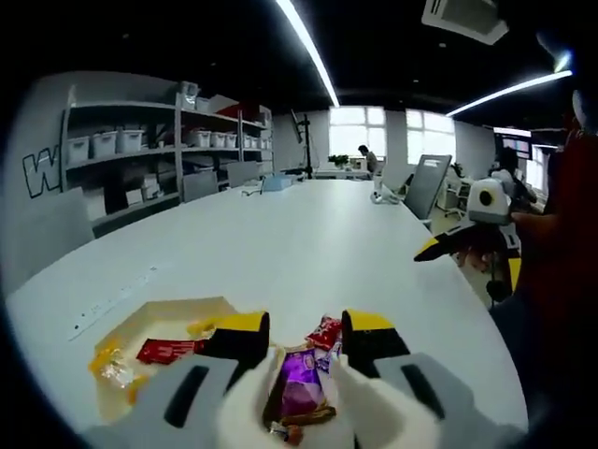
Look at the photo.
Compute the norm of the vector from the spot at pixel (404, 95) to the spot at pixel (367, 255). [cm] A rough figure will do. Number only. 535
Depth to the spot at pixel (209, 160), please. [cm] A rough figure will do. Number only. 322
I'm checking: the spot at pixel (196, 344) further than 6 centimeters from the camera? Return a boolean. True
ok so the spot at pixel (291, 330) and the spot at pixel (404, 95), which one is further away from the camera in this shot spot at pixel (404, 95)
The spot at pixel (301, 91) is how far from the spot at pixel (291, 330) in cm? A rough figure will do. Number only. 529
what is distance of the spot at pixel (367, 255) to the camera
[cm] A rough figure will do. Number only. 38
